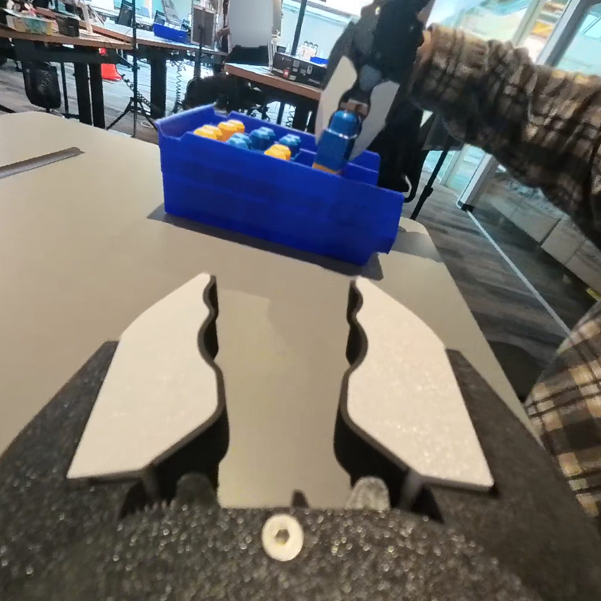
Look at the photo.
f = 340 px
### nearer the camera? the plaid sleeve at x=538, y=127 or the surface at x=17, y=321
The surface at x=17, y=321

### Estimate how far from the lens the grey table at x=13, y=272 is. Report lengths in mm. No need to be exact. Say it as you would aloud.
Two hundred sixty-six millimetres

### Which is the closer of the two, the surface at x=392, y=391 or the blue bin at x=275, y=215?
The surface at x=392, y=391

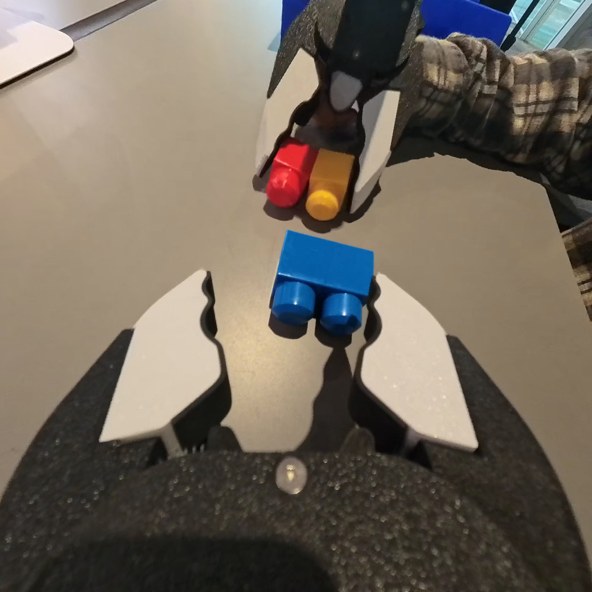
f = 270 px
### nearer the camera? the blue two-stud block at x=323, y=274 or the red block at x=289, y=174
The blue two-stud block

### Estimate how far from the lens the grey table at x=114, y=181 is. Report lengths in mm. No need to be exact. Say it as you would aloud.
Two hundred ten millimetres

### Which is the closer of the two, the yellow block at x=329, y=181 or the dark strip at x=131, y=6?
The yellow block

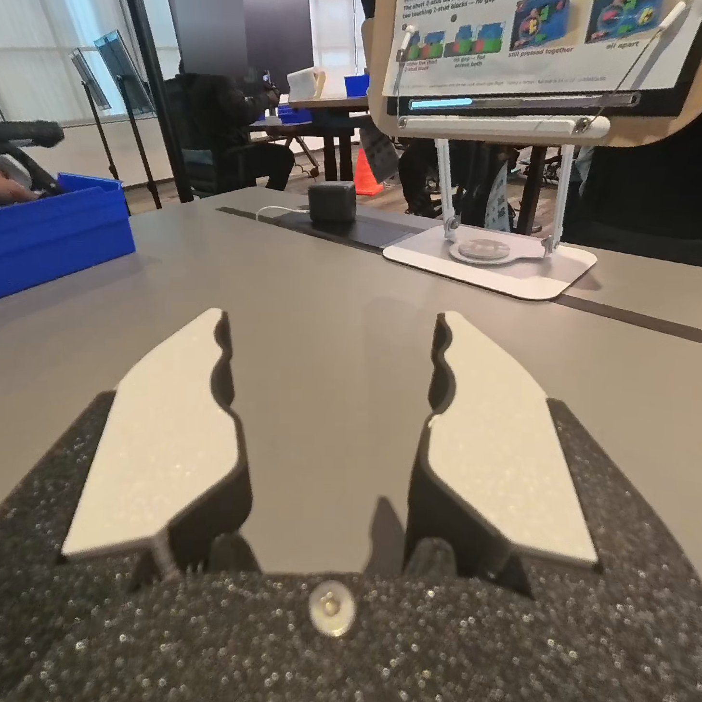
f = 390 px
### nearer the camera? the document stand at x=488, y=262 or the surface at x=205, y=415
The surface at x=205, y=415

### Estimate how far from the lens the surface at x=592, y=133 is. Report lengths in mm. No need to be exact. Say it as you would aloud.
Three hundred thirty-seven millimetres

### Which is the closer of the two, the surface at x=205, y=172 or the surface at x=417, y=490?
The surface at x=417, y=490

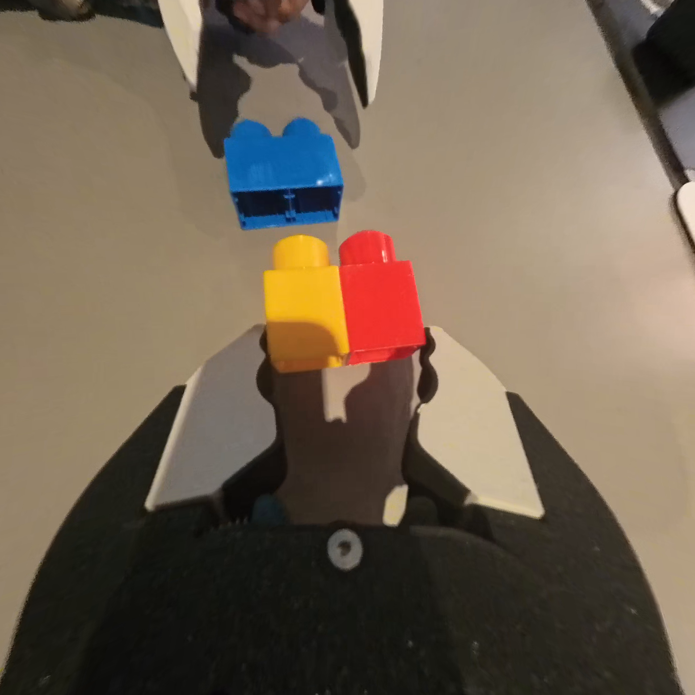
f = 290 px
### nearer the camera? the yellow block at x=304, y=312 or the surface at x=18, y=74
The yellow block at x=304, y=312

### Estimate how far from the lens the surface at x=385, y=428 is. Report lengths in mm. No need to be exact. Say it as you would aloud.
One hundred sixty-three millimetres

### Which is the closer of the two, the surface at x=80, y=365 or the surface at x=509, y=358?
The surface at x=80, y=365

